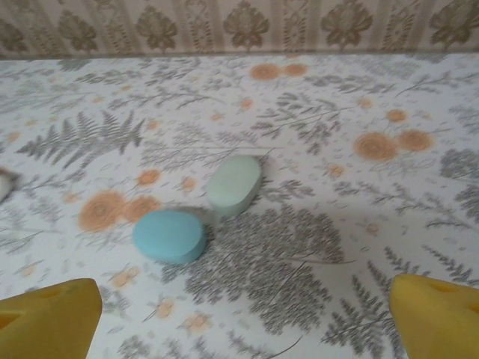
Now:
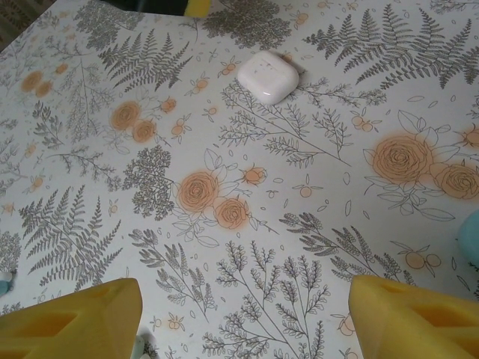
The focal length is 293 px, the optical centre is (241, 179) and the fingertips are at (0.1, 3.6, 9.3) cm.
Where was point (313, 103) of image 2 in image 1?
[28, 197]
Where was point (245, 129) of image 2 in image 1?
out of view
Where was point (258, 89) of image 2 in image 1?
out of view
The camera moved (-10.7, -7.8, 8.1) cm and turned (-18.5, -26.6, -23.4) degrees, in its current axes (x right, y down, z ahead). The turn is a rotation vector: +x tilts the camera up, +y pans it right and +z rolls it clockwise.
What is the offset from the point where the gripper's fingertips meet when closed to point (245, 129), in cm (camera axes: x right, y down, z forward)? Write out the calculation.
In image 1: out of view, so can't triangulate
Depth by eye ≈ 28.2 cm
Right of the camera = (x − centre x) × depth ÷ focal length = (245 − 241) × 28.2 ÷ 293 = 0.4 cm
Down from the camera = (y − centre y) × depth ÷ focal length = (129 − 179) × 28.2 ÷ 293 = -4.8 cm
Offset = (right, down, depth) − fingertips = (0.4, -4.8, 28.2) − (0.1, 3.6, 9.3) = (0.3, -8.4, 18.9) cm
Between the fingers? no
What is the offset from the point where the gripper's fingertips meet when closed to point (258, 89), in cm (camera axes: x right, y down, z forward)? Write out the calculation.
In image 1: out of view, so can't triangulate
Depth by eye ≈ 27.3 cm
Right of the camera = (x − centre x) × depth ÷ focal length = (258 − 241) × 27.3 ÷ 293 = 1.6 cm
Down from the camera = (y − centre y) × depth ÷ focal length = (89 − 179) × 27.3 ÷ 293 = -8.4 cm
Offset = (right, down, depth) − fingertips = (1.6, -8.4, 27.3) − (0.1, 3.6, 9.3) = (1.5, -12.0, 18.0) cm
Between the fingers? no
